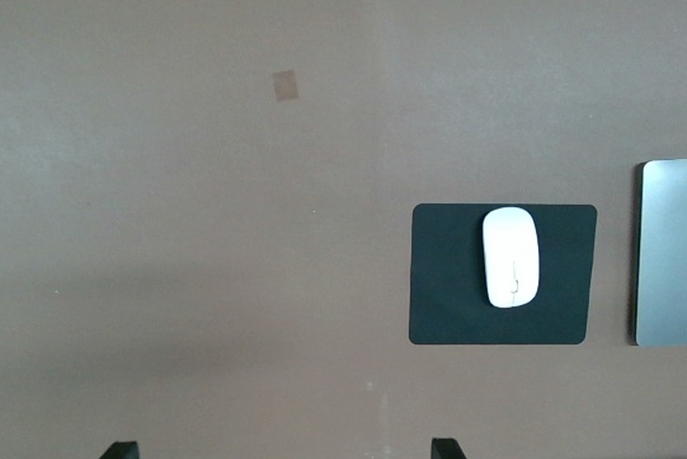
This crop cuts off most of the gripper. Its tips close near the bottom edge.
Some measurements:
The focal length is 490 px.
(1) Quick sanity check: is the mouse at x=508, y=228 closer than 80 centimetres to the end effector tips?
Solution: yes
